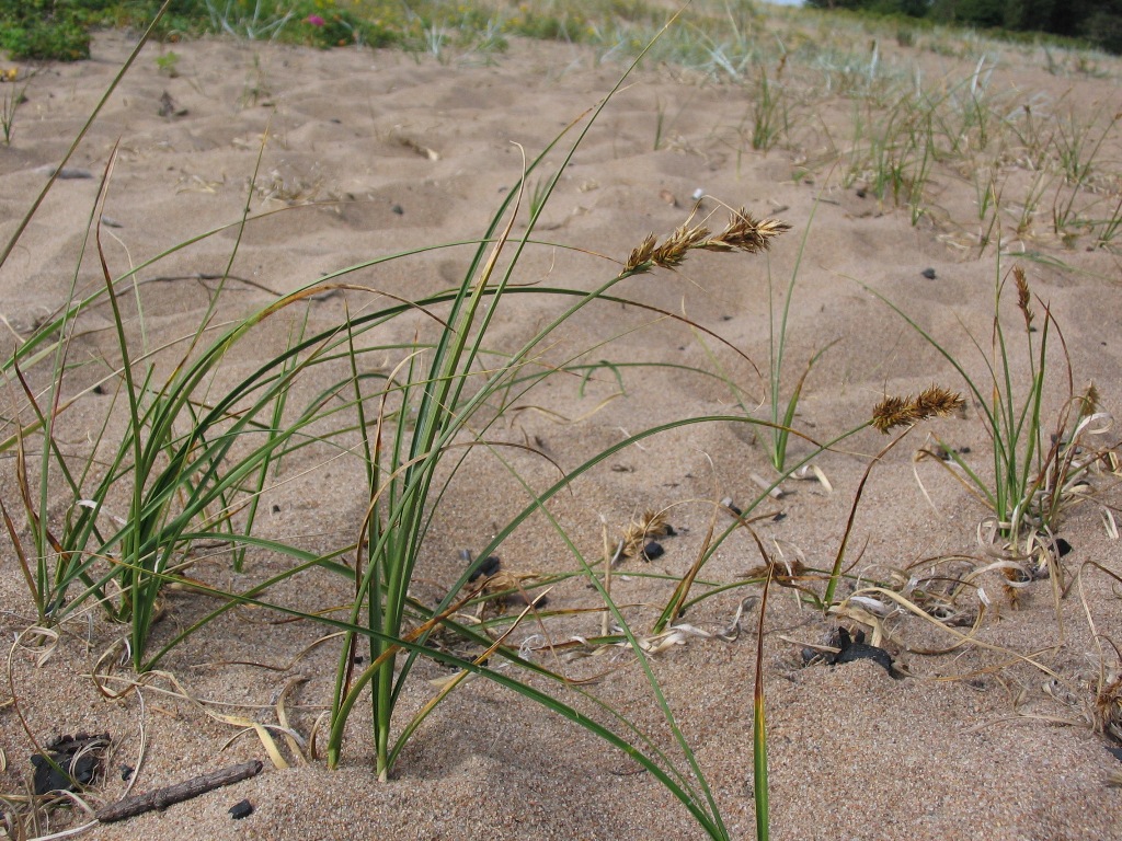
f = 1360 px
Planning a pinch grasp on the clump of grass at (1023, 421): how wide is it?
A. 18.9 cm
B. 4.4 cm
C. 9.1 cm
C

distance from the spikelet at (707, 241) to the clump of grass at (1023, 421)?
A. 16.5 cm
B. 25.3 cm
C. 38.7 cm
C

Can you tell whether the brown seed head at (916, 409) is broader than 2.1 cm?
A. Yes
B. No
B

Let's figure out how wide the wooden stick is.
0.6 cm

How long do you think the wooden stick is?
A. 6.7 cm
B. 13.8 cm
A

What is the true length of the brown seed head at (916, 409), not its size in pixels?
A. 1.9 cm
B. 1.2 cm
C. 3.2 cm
C

